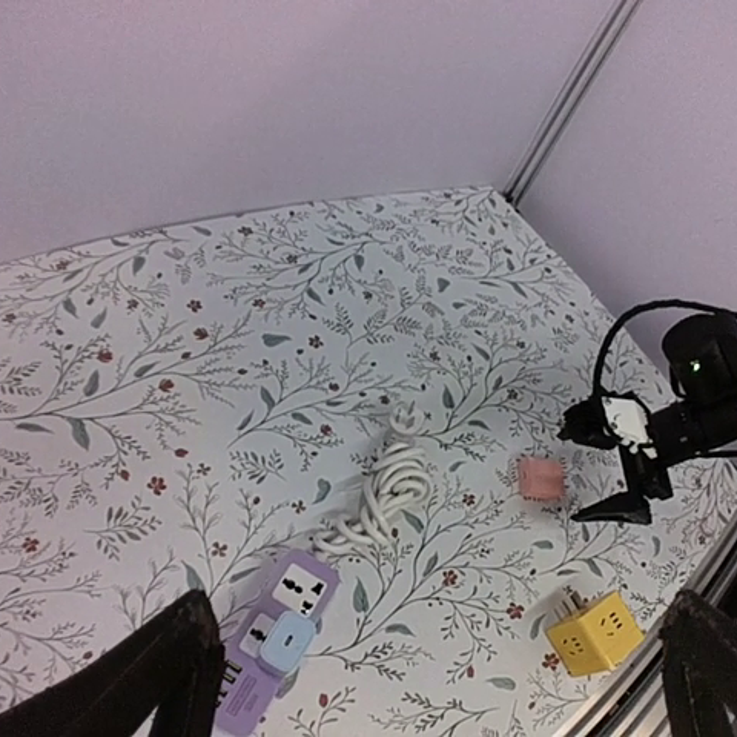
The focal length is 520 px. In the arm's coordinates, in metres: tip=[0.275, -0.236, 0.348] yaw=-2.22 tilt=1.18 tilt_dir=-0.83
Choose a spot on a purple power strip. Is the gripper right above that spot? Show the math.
Purple power strip: pixel (301, 584)
Where the gripper would land: (268, 694)
Error right in the image ≈ 0.017 m
Error up in the image ≈ 0.092 m
Image right, in the arm's axes = (cos(yaw), sin(yaw)) = (cos(-2.22), sin(-2.22)) = (-0.605, -0.797)
Image up, in the arm's axes = (-sin(yaw), cos(yaw)) = (0.797, -0.605)
Move = error right · image right + error up · image up = 0.017 · (-0.605, -0.797) + 0.092 · (0.797, -0.605) = (0.063, -0.069) m
Goal = tip + move = (0.275, -0.236) + (0.063, -0.069) = (0.338, -0.305) m
Length of the move = √(0.063² + (-0.069)²) = 0.093 m
Lined up (within 0.02 m)? 0.093 ≥ 0.02, so no
